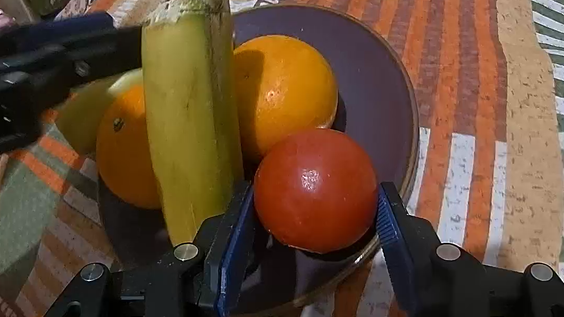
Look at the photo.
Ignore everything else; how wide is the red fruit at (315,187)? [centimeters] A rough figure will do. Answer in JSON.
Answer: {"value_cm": 4}
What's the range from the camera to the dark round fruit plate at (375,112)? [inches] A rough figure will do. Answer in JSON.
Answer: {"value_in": 6}
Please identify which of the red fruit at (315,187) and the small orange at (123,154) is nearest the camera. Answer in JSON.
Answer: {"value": "red fruit"}
